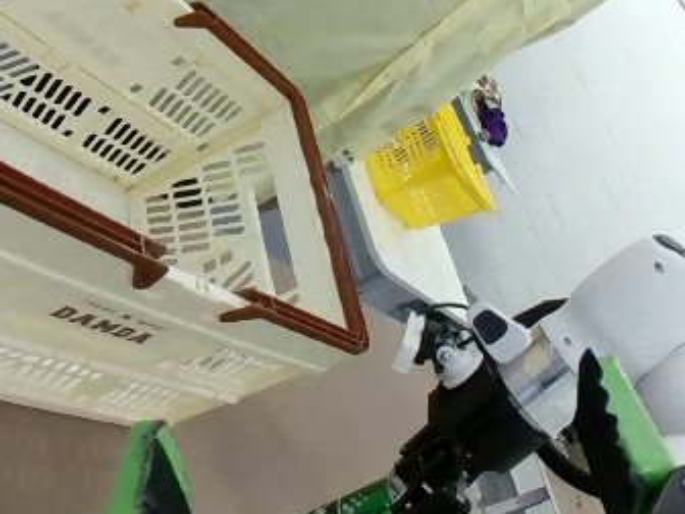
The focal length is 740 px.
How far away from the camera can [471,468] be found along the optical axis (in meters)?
0.58

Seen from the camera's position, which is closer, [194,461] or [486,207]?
[194,461]

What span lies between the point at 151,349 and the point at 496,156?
4.43 metres

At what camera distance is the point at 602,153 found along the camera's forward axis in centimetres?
446.4

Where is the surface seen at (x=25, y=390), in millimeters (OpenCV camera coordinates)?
(-212, 93, 462)

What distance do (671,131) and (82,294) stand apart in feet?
14.87

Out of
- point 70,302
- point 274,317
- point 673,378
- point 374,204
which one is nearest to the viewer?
point 70,302

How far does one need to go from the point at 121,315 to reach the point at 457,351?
0.935ft

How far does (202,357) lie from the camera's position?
47.5 cm

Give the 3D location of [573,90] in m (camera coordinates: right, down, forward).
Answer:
(1.540, -1.081, 4.649)

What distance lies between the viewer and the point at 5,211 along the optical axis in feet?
0.97

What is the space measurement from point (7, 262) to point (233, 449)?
1.361ft

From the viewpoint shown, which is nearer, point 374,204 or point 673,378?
point 673,378

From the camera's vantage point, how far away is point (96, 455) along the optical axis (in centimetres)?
52.9

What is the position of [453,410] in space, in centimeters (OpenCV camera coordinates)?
(8.9, 12.4, 58.2)

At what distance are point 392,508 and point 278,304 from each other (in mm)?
256

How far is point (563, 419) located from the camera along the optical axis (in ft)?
1.89

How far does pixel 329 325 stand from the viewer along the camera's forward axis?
0.49 meters

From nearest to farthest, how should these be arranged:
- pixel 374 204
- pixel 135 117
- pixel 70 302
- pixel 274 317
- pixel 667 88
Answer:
1. pixel 70 302
2. pixel 274 317
3. pixel 135 117
4. pixel 374 204
5. pixel 667 88

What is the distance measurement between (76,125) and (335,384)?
49.8 cm

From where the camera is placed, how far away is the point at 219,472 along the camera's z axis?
2.157 feet

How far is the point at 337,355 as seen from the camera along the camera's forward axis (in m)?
0.53

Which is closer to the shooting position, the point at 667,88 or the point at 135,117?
the point at 135,117
